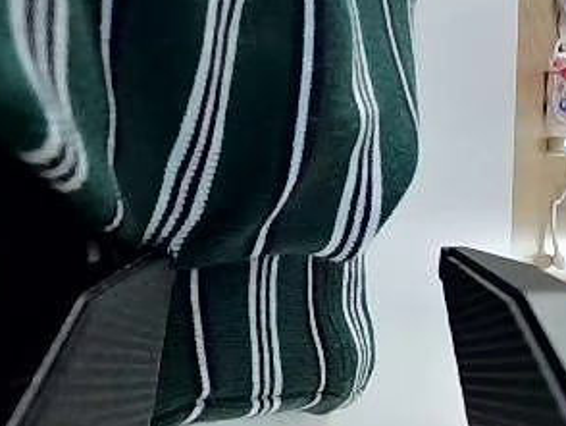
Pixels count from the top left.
quick q: the surface at (x=314, y=176) under 200 millimetres from the cam?
Yes.
Give the 3D distance separating the surface at (x=164, y=35) and the surface at (x=360, y=193). Roughly is fine. Say it as you would aloud.
Fifty-one millimetres.
For this image, determine the depth of the surface at (x=174, y=288). Roughly is fine. Say it as you would aloud.
One hundred eight millimetres.
Compared to the surface at (x=555, y=351), how much farther from the lens is the surface at (x=360, y=193)? Roughly is fine. Say it as you would aloud.
Sixty millimetres.
From the viewpoint of this shot, is the surface at (x=308, y=365) under 300 millimetres away?
Yes.
Guess how far the surface at (x=164, y=35) is from the lens. Roughly is fine. Say it as you would aloud.
Ninety millimetres.
Length of the straight line joining the surface at (x=555, y=351) and the surface at (x=536, y=347)? Roughly is fine. Say it as you would aloud.
Three millimetres.
